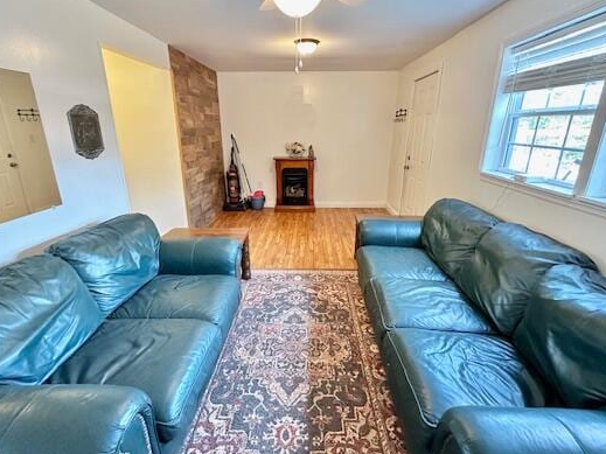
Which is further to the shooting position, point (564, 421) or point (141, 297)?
point (141, 297)

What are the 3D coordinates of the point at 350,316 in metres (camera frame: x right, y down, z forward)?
(0.36, 0.68, 2.34)

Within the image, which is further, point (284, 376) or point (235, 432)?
point (284, 376)

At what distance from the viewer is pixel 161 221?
3744 millimetres

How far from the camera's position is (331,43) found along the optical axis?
132 inches

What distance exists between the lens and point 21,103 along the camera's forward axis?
5.50 feet

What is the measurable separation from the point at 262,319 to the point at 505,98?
2.51 meters

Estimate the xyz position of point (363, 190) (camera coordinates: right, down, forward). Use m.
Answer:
(1.12, -0.67, 5.63)

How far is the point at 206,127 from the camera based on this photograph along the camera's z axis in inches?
179

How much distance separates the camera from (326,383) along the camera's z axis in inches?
68.7

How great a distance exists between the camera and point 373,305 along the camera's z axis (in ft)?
6.24

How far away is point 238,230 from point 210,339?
1.40 m

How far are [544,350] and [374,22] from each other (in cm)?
270

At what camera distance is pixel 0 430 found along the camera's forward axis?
34.0 inches

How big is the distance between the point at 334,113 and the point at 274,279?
3466mm

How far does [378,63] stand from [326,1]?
2515mm

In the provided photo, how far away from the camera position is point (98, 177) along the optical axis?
2295 millimetres

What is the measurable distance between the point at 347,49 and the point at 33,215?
3448 mm

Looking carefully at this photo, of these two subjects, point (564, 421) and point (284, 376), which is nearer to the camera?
point (564, 421)

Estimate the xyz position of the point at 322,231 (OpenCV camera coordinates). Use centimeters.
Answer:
(28, 6, 433)

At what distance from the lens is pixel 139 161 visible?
11.7ft

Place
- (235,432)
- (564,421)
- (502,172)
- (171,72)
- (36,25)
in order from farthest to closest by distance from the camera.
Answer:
(171,72)
(502,172)
(36,25)
(235,432)
(564,421)

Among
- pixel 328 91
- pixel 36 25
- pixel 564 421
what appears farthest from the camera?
pixel 328 91
